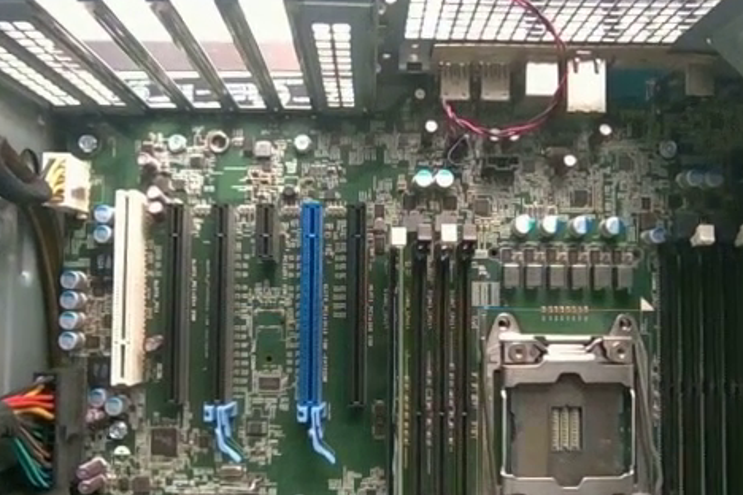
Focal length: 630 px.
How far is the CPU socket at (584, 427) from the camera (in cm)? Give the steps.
Actual span ≈ 7.1 cm
Opposite edges: (483, 427), (640, 427)
Apparent span = 640 - 483 = 157 px
Depth = focal length · actual span / apparent span = 630 · 7.1 / 157 = 28.5 cm
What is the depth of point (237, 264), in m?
0.291
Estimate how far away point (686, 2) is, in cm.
22.5
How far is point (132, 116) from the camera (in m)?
0.293
